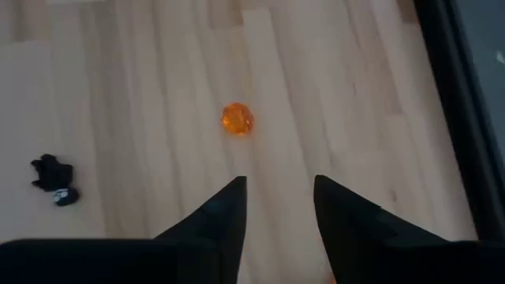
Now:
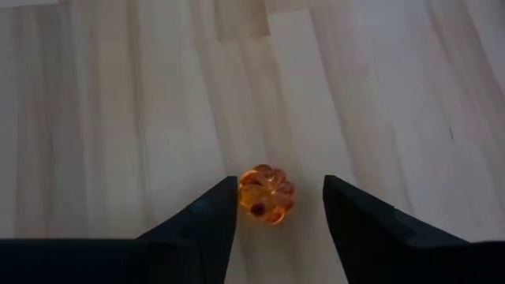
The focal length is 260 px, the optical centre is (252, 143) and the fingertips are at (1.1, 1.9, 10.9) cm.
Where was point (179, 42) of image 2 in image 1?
[184, 29]
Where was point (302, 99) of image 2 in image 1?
[262, 67]
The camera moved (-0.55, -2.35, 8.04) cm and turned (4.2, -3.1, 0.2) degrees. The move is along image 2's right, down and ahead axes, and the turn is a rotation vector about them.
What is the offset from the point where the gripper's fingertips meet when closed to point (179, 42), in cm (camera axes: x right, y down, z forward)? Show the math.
In image 1: (184, 29)
Lens distortion: small
With the camera's turn undone = (184, 29) rotated by (-4.2, 3.1, -0.2) degrees = (200, 52)
Shift in x = 200 - 179 = 21 px
Pixels from centre = 200 - 252 = -52 px
Depth = (focal length * move right - pixels from centre * move ahead) / shift = (260 * (-0.55) - (-52) * 8.04) / 21 = (-143 - (-418.08)) / 21 = 275.08 / 21 = 13.1 cm
Right of the camera = (x - centre x) * depth / focal length = (179 - 252) * 13.1 / 260 = -3.7 cm
Down from the camera = (y - centre y) * depth / focal length = (42 - 143) * 13.1 / 260 = -5.1 cm
Offset = (right, down, depth) - fingertips = (-3.7, -5.1, 13.1) - (1.1, 1.9, 10.9) = (-4.8, -7.0, 2.2) cm
Between the fingers? no
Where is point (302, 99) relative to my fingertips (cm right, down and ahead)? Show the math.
In image 1: (262, 67)
Lens distortion: small
With the camera's turn undone = (262, 67) rotated by (-4.2, 3.1, -0.2) degrees = (276, 87)
Shift in x = 276 - 302 = -26 px
Pixels from centre = 276 - 252 = 24 px
Depth = (focal length * move right - pixels from centre * move ahead) / shift = (260 * (-0.55) - 24 * 8.04) / (-26) = (-143 - 192.96) / (-26) = -335.96 / (-26) = 12.9 cm
Right of the camera = (x - centre x) * depth / focal length = (302 - 252) * 12.9 / 260 = 2.5 cm
Down from the camera = (y - centre y) * depth / focal length = (99 - 143) * 12.9 / 260 = -2.2 cm
Offset = (right, down, depth) - fingertips = (2.5, -2.2, 12.9) - (1.1, 1.9, 10.9) = (1.4, -4.1, 2.0) cm
Between the fingers? no
